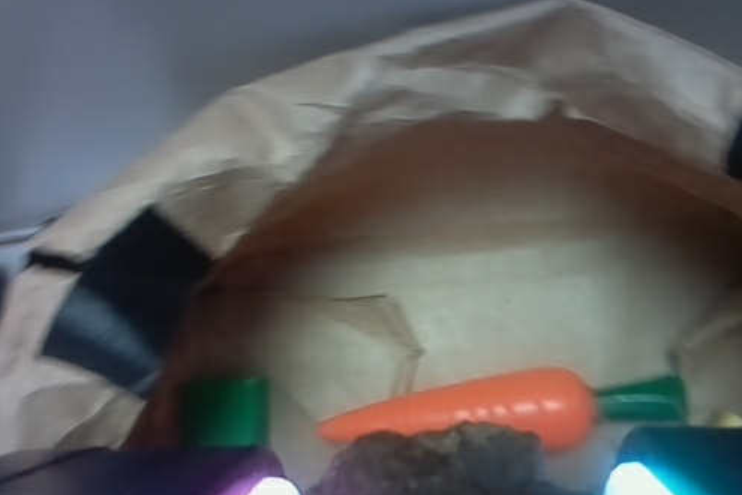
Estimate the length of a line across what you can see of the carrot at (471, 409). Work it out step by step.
Actual size ≈ 12.3 cm
Edge pixels: (354, 409), (682, 409)
Apparent size = 682 - 354 = 328 px
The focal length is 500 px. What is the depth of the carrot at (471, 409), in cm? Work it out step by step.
Depth = focal length * actual size / apparent size = 500 * 12.3 / 328 = 18.8 cm
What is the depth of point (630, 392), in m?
0.184
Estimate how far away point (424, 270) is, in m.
0.197
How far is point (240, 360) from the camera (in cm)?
20.0
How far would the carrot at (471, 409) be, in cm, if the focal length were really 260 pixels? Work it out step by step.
Depth = focal length * actual size / apparent size = 260 * 12.3 / 328 = 9.8 cm
